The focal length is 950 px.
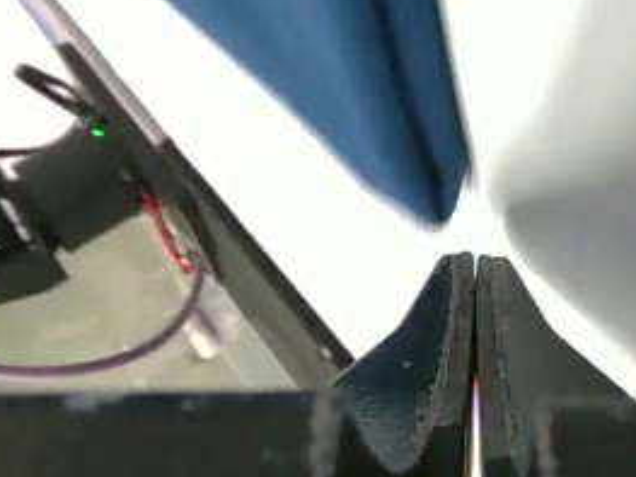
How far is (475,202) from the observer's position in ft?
0.56

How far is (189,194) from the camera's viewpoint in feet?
1.71

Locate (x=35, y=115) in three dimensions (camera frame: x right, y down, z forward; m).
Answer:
(-0.262, -0.115, 0.914)

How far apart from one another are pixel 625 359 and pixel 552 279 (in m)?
0.02

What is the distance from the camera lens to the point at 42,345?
2.866 feet

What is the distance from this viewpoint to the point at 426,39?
143 mm

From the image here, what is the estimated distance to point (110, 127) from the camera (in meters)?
0.60

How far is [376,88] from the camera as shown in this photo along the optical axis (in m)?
0.16

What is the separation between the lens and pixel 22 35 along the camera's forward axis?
0.86 meters

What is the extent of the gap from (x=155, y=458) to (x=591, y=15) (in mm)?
81

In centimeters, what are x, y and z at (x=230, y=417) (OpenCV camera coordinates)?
(-0.4, 0.8, 4.2)

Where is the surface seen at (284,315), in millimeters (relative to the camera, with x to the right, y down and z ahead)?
(-16, 38, 467)

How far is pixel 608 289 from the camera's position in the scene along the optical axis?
0.463 feet

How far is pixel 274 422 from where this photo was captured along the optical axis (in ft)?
0.14
